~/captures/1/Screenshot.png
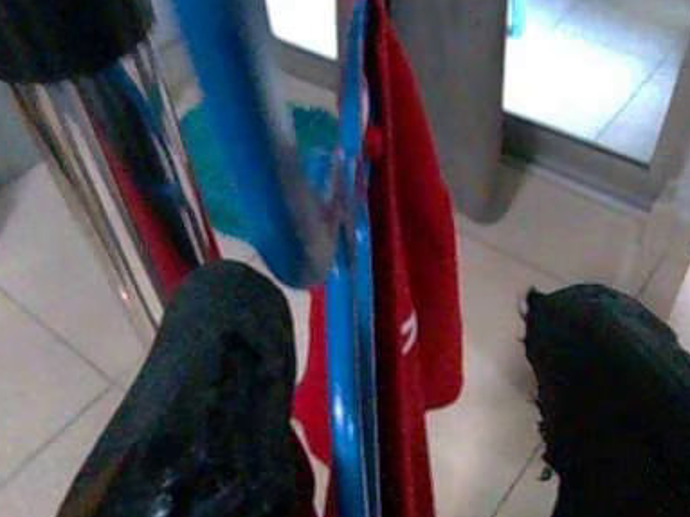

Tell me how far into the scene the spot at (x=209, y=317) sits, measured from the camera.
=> 3 in
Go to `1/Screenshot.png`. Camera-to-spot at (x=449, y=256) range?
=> 10 in
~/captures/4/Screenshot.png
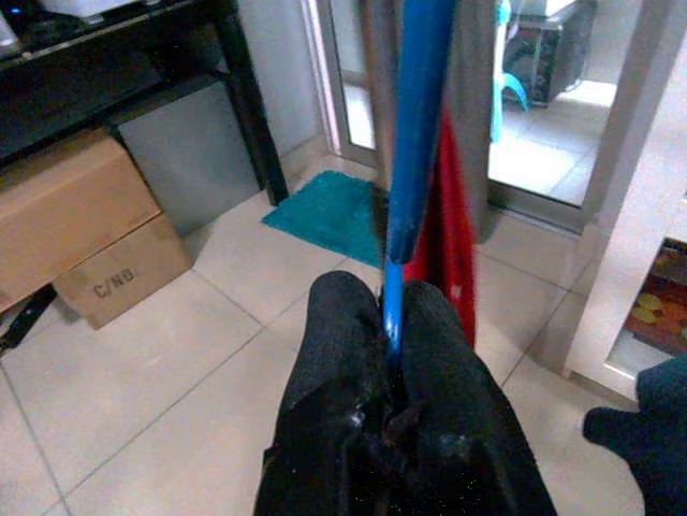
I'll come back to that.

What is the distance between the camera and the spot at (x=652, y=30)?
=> 31 in
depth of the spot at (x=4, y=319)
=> 50 in
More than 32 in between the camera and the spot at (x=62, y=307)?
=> Yes
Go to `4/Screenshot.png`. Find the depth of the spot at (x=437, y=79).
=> 2 in
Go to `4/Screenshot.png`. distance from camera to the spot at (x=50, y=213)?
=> 39 in
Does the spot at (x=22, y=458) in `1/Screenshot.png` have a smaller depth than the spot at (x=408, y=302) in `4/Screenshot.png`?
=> No
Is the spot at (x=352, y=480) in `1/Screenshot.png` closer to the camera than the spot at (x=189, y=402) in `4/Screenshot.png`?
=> Yes
